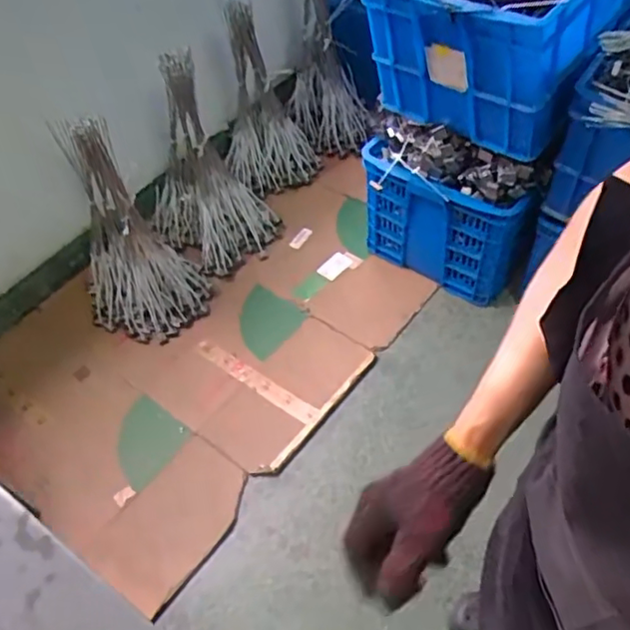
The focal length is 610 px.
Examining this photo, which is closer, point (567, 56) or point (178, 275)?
point (567, 56)

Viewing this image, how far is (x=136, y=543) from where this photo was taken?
132.6 cm

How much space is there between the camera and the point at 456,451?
0.470 meters

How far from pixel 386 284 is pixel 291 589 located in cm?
86.5

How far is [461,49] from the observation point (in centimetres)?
113.6

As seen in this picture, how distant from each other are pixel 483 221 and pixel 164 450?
95.2cm

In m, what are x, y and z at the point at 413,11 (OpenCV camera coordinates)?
(0.181, -0.556, 1.133)

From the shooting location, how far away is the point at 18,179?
157.4 cm

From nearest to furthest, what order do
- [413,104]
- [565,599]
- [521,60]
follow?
[565,599]
[521,60]
[413,104]

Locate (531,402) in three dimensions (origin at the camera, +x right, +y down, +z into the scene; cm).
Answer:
(17.1, 7.0, 48.2)

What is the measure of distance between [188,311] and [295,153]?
0.695 m

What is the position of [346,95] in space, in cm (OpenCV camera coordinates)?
(10.9, -75.4, 211.0)

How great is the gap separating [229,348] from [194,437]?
0.275 m

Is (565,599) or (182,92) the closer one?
(565,599)

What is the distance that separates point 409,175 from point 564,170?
382mm

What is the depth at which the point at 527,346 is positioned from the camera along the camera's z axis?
18.29 inches

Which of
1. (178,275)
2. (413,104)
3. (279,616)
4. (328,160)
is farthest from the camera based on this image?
(328,160)

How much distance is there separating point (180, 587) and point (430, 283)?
1016mm

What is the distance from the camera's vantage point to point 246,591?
124.0cm

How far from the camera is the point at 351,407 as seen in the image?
149.9 centimetres

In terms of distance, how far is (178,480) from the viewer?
143.8cm

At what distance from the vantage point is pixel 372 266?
5.859 ft

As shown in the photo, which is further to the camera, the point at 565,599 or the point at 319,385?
the point at 319,385
